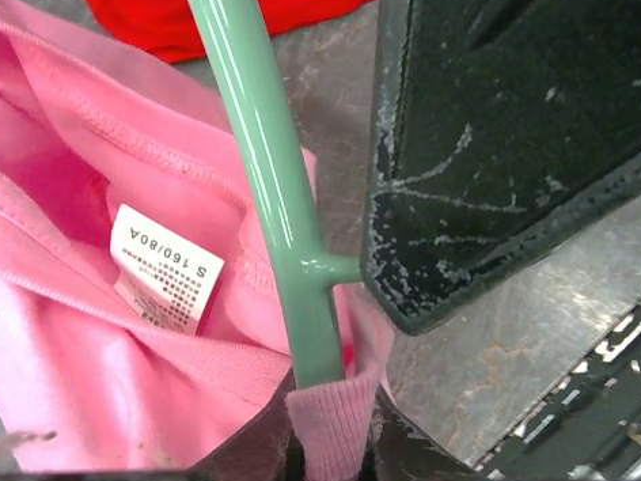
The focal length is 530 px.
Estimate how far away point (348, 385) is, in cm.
9.4
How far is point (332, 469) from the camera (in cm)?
9.1
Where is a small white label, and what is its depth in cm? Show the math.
Location: (170, 275)
Opposite edges: (134, 310), (176, 235)
Span in pixels = sqrt((176 - 134)^2 + (310 - 235)^2) = 86 px
True span ≈ 3.0 cm
Depth = focal length * true span / span in pixels = 530 * 3.0 / 86 = 18.5 cm
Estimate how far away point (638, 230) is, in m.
0.30
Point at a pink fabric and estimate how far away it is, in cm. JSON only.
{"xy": [57, 336], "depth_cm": 17.8}
